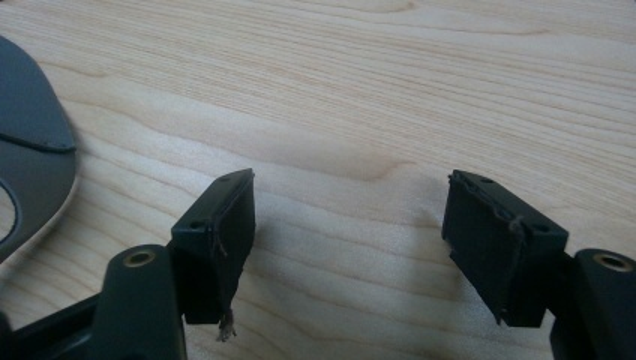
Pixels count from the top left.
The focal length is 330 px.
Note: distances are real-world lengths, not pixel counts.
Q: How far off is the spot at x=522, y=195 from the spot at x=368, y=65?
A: Roughly 8.3 cm.
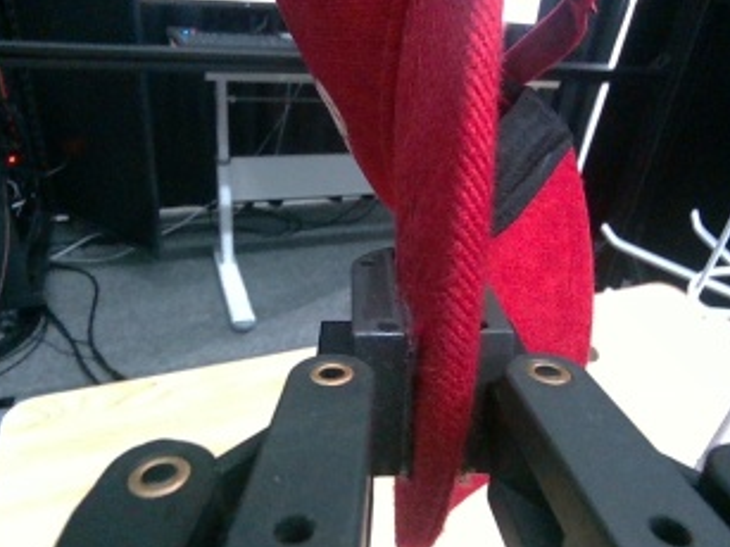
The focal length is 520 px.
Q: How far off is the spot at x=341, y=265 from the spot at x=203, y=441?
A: Roughly 151.7 cm.
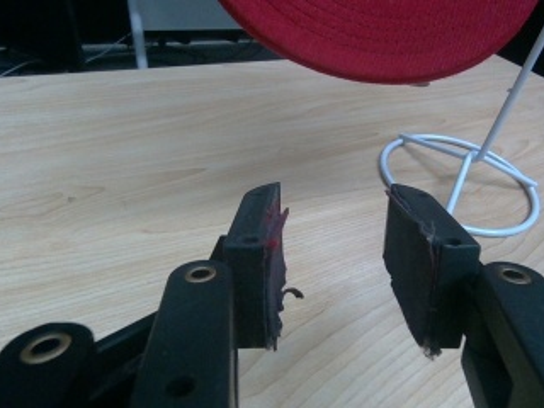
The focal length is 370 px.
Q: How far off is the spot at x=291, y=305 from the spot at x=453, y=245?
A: Roughly 14.4 cm.
